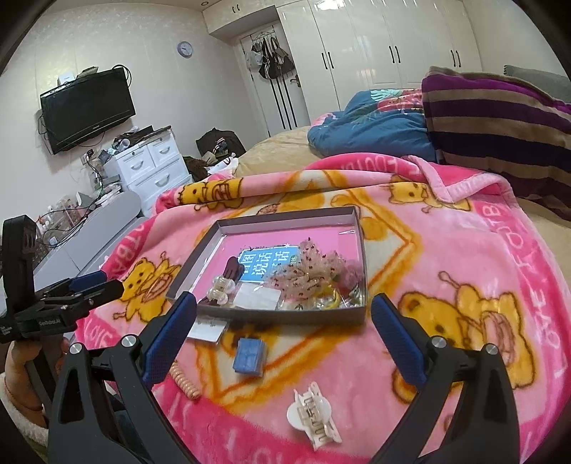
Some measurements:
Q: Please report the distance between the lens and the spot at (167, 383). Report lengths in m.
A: Around 0.215 metres.
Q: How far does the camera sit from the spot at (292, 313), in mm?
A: The camera is 249 millimetres from the spot at (292, 313).
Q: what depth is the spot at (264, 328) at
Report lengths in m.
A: The depth is 0.274 metres.
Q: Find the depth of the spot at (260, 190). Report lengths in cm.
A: Roughly 56.4 centimetres from the viewpoint.
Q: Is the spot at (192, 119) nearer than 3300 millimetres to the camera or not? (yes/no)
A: Yes
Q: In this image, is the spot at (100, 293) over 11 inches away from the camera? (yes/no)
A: No
